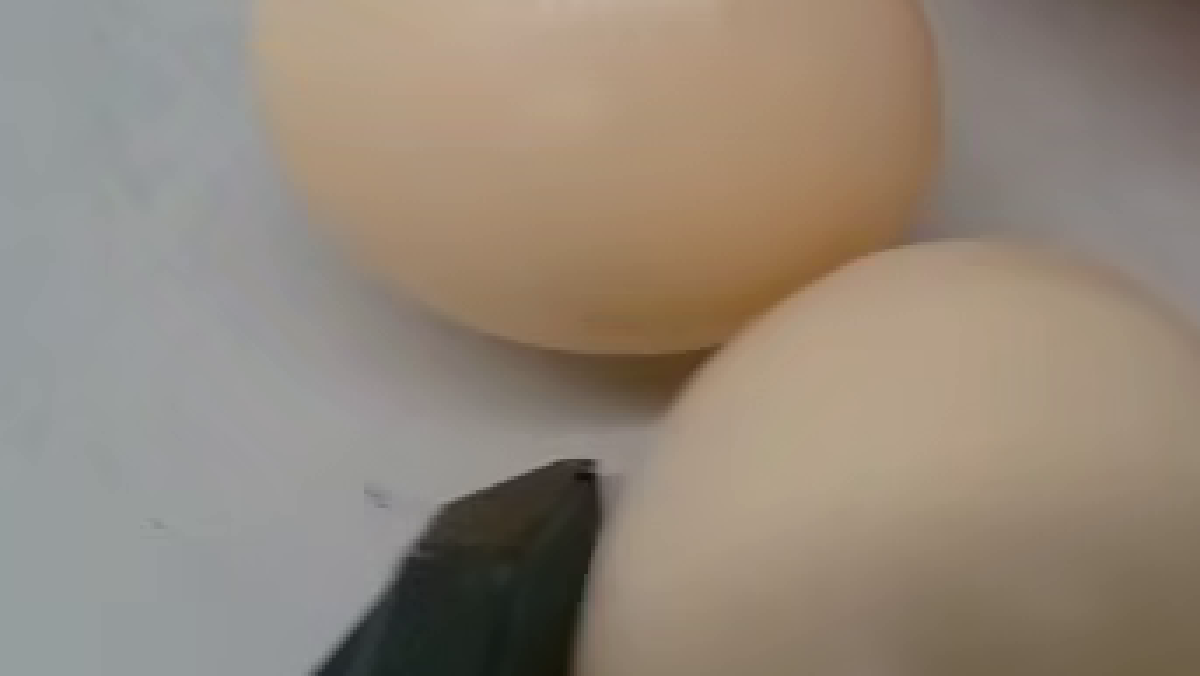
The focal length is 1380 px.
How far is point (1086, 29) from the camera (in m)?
0.123
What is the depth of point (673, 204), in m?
0.088
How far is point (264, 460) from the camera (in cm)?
10.3
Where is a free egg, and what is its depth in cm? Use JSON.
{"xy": [589, 64], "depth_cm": 8.4}
